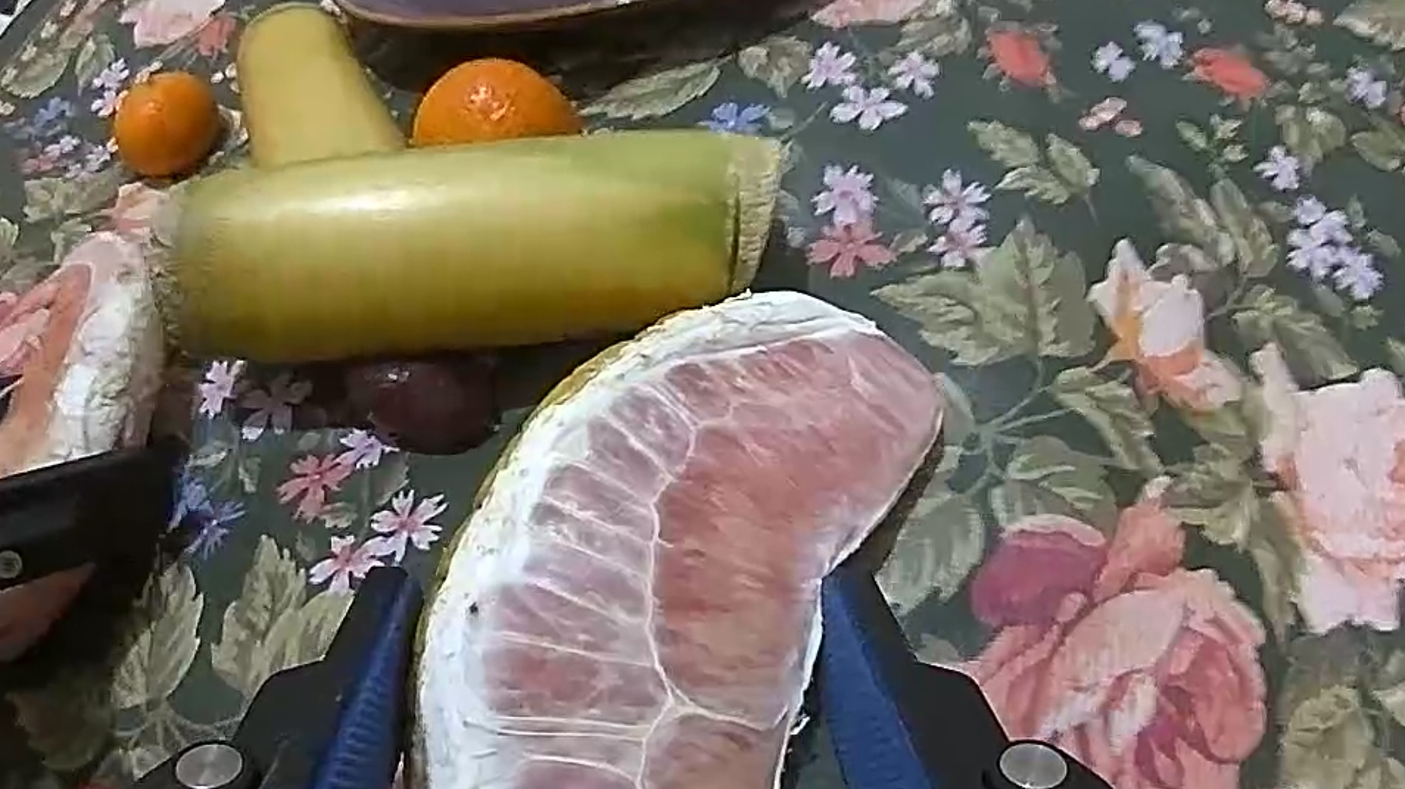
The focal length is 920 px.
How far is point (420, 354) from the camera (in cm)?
16.3
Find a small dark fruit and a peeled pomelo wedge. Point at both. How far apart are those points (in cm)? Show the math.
Small dark fruit: at (413, 396), depth ≈ 16.1 cm
Peeled pomelo wedge: at (667, 630), depth ≈ 10.8 cm
Gap in the image plane ≈ 5.0 cm
Depth gap = 16.1 - 10.8 = 5.3 cm
Straight-line distance = √(gap in the image plane² + depth gap²) = √(5.0² + 5.3²) = 7.3 cm
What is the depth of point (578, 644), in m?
0.10
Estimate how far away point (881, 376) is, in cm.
13.5
